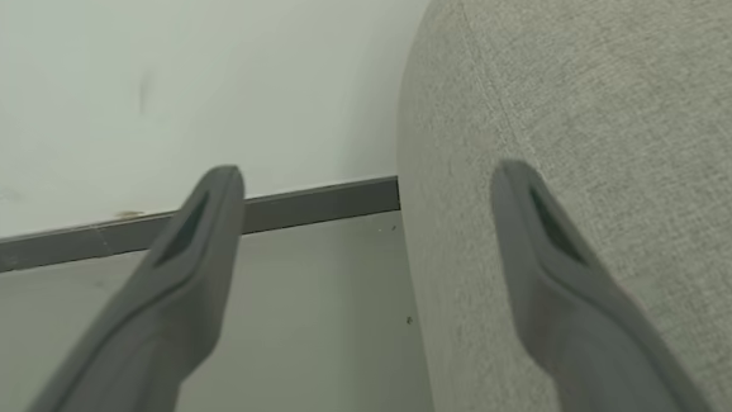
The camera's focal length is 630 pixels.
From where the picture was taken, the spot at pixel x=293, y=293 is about 587 mm away.
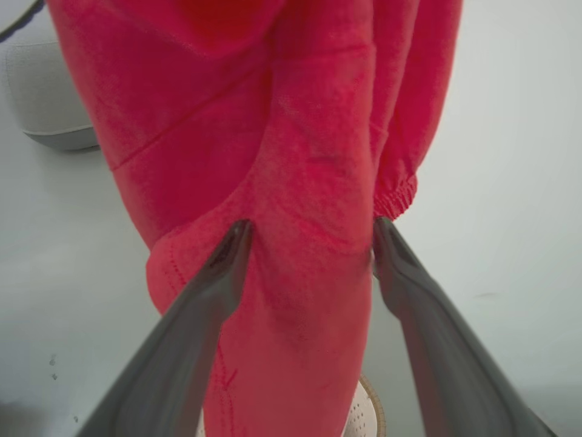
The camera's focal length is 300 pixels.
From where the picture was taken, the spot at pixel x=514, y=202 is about 446 mm away.
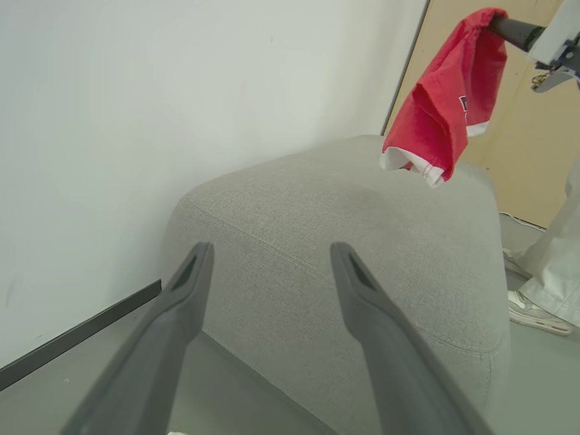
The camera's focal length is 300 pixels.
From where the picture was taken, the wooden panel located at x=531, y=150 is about 1407 mm away.
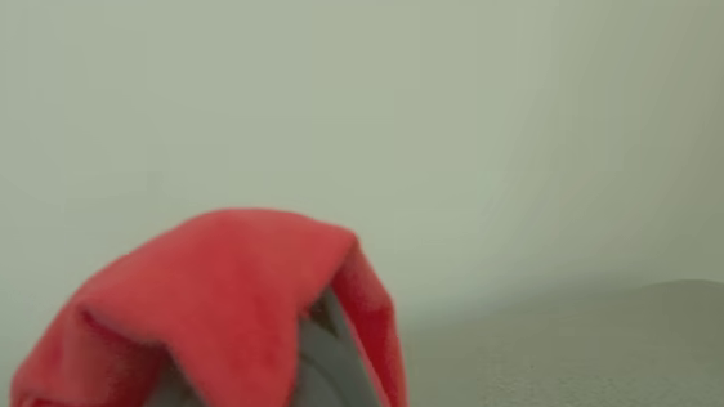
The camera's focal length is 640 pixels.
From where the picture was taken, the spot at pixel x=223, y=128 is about 497 mm away.
